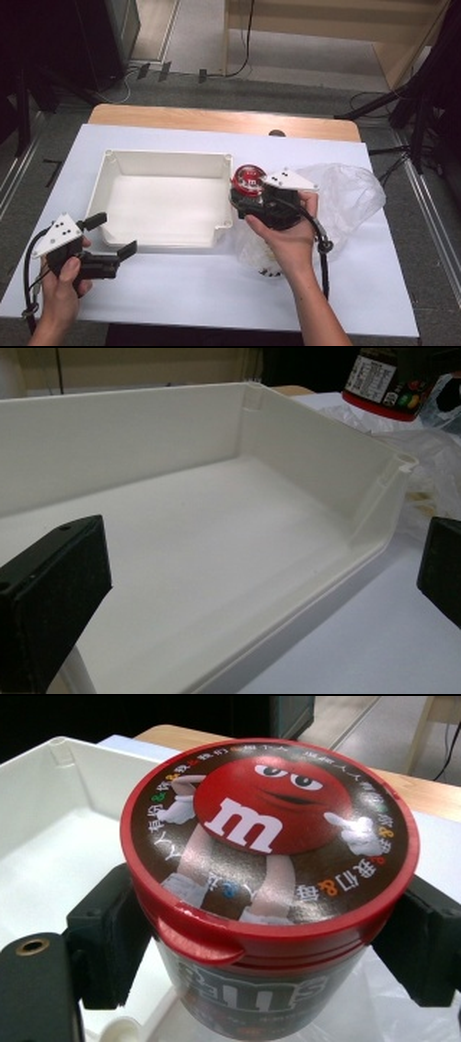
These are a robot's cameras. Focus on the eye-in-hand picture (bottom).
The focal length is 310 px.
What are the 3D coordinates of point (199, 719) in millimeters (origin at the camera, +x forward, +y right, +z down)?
(1299, -127, -619)

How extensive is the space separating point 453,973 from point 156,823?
0.250ft

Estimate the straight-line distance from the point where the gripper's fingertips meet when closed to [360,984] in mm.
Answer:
139

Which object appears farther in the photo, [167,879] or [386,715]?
[386,715]

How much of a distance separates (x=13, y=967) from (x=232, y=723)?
144.7cm

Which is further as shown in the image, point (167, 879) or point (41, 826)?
point (41, 826)

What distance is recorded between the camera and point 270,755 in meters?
0.09

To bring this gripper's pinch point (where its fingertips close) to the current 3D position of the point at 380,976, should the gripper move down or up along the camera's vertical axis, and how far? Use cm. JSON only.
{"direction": "down", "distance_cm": 6.6}

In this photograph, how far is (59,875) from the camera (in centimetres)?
30.9

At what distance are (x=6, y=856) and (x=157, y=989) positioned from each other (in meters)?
0.23

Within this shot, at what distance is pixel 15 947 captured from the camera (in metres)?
0.06

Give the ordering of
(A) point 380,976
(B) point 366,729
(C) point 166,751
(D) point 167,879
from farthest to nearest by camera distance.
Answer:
(B) point 366,729
(C) point 166,751
(A) point 380,976
(D) point 167,879

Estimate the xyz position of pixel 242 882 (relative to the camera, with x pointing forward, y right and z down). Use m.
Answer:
(0.061, 0.002, 0.003)

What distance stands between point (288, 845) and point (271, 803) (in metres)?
0.01

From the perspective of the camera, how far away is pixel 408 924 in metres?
0.08

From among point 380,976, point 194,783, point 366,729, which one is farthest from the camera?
point 366,729

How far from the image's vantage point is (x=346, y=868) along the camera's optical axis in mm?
64

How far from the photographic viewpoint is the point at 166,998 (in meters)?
0.13

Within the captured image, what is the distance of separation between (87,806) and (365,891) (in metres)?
0.38

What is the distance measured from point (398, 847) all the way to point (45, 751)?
36.6cm

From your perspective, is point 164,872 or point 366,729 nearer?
point 164,872

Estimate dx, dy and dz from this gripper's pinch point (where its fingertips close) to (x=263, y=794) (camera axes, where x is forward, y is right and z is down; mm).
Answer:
(-35, -4, -25)

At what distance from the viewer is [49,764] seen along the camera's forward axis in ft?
1.10

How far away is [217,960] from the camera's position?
59mm

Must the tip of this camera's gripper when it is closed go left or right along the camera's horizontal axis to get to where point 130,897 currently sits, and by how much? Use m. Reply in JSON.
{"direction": "left", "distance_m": 0.037}

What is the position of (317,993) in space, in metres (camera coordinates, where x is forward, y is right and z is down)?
(0.074, 0.021, 0.030)

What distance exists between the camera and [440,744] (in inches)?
65.58
